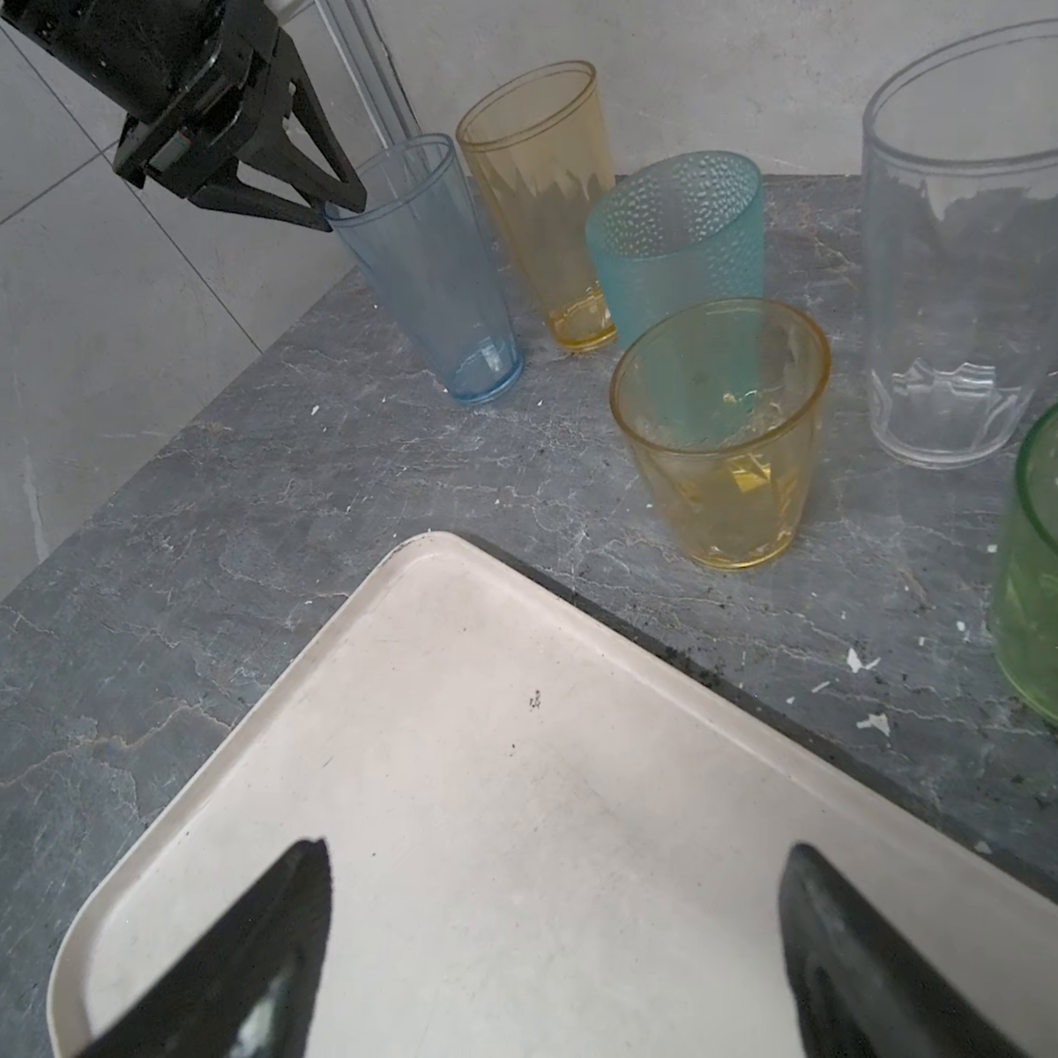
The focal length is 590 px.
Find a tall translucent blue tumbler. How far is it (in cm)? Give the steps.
Pixel: (416, 244)
Edges: (375, 296), (491, 254)
Size in the image = √((491 - 375)² + (296 - 254)²) = 123 px
Physical size ≈ 7.5 cm
Depth = focal length × physical size / size in the image = 590 × 7.5 / 123 = 36.0 cm
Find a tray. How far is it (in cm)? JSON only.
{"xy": [557, 809], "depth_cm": 24.5}
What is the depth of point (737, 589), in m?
0.276
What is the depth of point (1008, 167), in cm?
17.9
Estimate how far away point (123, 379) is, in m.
0.590
